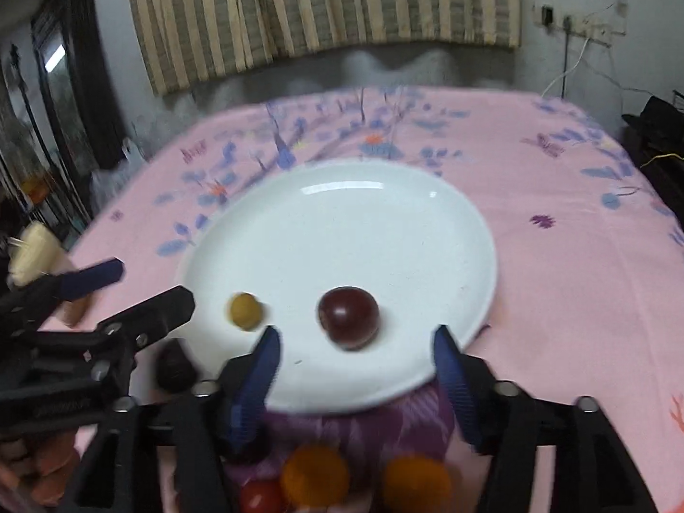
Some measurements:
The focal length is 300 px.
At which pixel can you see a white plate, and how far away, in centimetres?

(404, 226), 26.1 cm

